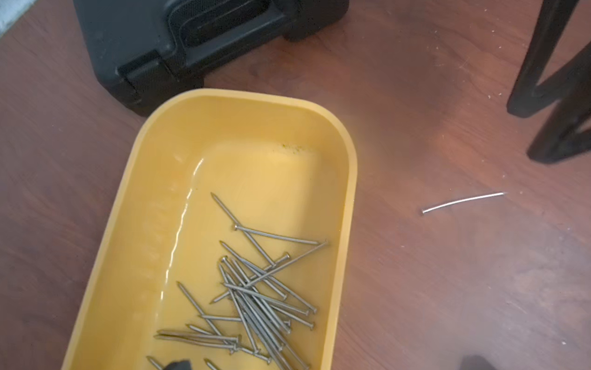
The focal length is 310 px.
* **distance from camera to pixel (284, 48):** 33 centimeters
* **distance from camera to pixel (343, 341):** 24 centimeters
* **distance from camera to pixel (382, 342):** 24 centimeters
* **distance from camera to pixel (429, 19):** 31 centimeters
* **distance from camera to pixel (506, 245):** 24 centimeters
* **distance from camera to pixel (576, 342):** 21 centimeters
* **pixel (532, 149) depth:** 16 centimeters
